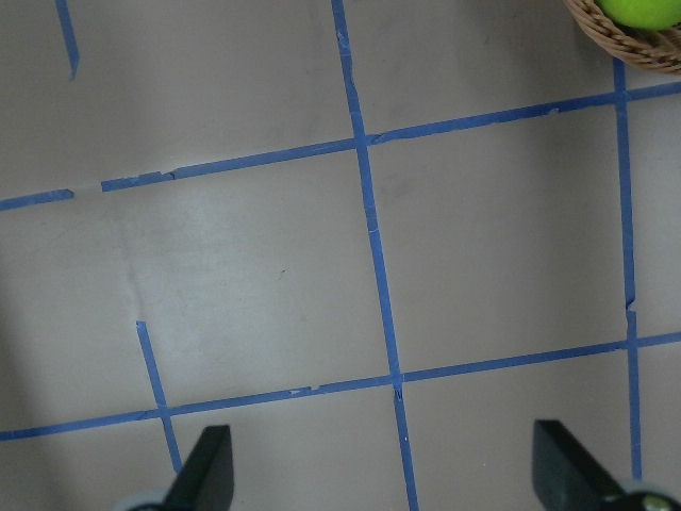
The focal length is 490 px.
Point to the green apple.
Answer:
(640, 12)

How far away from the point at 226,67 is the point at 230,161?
0.270 feet

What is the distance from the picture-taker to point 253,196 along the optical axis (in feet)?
1.531

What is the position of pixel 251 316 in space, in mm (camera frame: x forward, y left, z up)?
(493, 91, -61)

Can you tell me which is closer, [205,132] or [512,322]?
[205,132]

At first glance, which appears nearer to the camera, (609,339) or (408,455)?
(609,339)

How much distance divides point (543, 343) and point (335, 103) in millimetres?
308

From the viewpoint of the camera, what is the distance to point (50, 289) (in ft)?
1.618

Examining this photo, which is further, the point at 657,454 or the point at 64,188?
the point at 657,454

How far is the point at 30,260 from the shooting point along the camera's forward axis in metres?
0.487

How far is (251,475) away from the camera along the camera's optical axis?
20.96 inches

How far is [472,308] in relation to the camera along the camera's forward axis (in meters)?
0.486

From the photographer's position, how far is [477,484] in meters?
0.528

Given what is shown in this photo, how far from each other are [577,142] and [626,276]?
0.139 metres

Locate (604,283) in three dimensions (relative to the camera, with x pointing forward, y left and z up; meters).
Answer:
(0.478, -0.253, -0.027)

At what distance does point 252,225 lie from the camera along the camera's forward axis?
0.473 metres

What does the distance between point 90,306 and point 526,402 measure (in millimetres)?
451

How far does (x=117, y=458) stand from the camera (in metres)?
0.532
